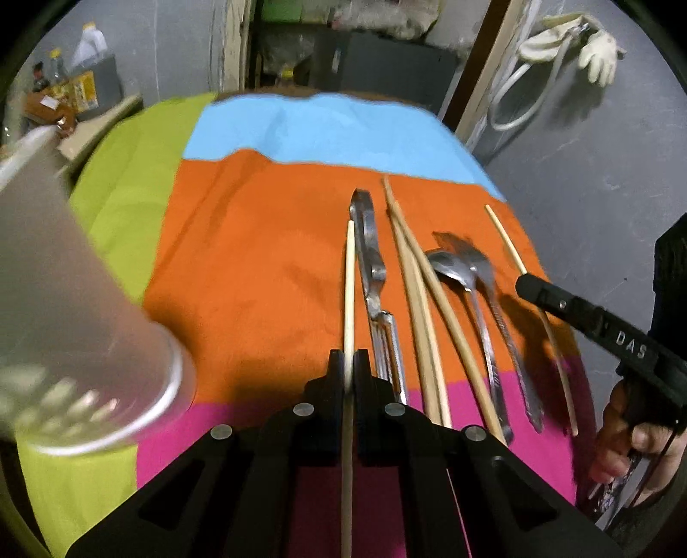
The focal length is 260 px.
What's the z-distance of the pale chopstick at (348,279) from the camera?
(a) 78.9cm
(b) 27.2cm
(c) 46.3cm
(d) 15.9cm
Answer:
d
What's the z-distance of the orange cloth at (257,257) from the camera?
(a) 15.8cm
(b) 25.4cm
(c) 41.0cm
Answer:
a
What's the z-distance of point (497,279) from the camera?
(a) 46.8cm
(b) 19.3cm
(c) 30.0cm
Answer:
b
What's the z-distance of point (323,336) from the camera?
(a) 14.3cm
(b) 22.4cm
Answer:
a
